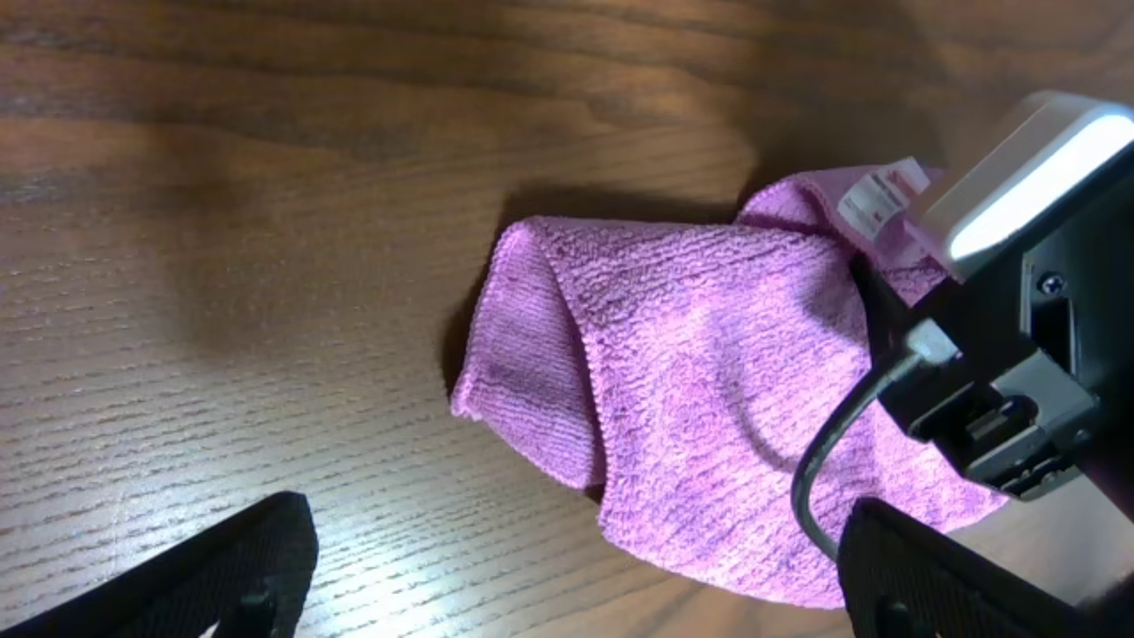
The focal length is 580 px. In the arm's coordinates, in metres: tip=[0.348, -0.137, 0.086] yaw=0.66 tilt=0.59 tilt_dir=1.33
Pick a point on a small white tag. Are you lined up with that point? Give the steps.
Small white tag: at (895, 183)
Spot straight below the gripper: (423, 396)
Error right in the picture ≈ 0.163 m
Error up in the picture ≈ 0.073 m
Picture right, in the arm's axes = (cos(yaw), sin(yaw)) = (cos(0.66), sin(0.66)) = (0.790, 0.613)
Picture up, in the arm's axes = (-sin(yaw), cos(yaw)) = (-0.613, 0.790)
Move = error right × picture right + error up × picture up = 0.163 × (0.790, 0.613) + 0.073 × (-0.613, 0.790) = (0.084, 0.158) m
Target = tip + move = (0.348, -0.137) + (0.084, 0.158) = (0.432, 0.021) m
Length of the move = √(0.084² + 0.158²) = 0.179 m
Lined up (within 0.02 m)? 0.179 ≥ 0.02, so no
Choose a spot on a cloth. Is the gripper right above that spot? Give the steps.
Cloth: at (667, 360)
Spot straight below the gripper: (423, 396)
Error right in the picture ≈ 0.071 m
Error up in the picture ≈ 0.010 m
Picture right, in the arm's axes = (cos(yaw), sin(yaw)) = (cos(0.66), sin(0.66)) = (0.790, 0.613)
Picture up, in the arm's axes = (-sin(yaw), cos(yaw)) = (-0.613, 0.790)
Move = error right × picture right + error up × picture up = 0.071 × (0.790, 0.613) + 0.010 × (-0.613, 0.790) = (0.050, 0.051) m
Target = tip + move = (0.348, -0.137) + (0.050, 0.051) = (0.398, -0.086) m
Length of the move = √(0.050² + 0.051²) = 0.071 m
Lined up (within 0.02 m)? 0.071 ≥ 0.02, so no
